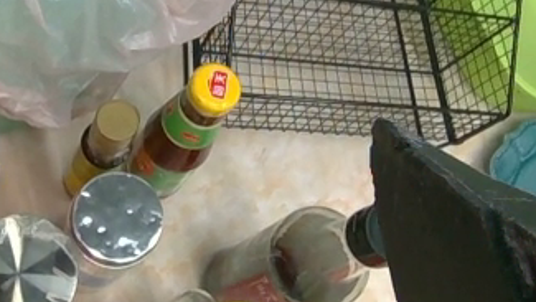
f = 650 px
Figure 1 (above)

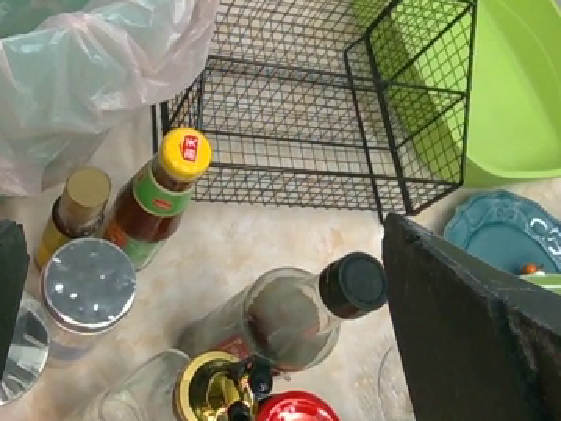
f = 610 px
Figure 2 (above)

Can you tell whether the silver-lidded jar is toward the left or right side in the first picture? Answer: left
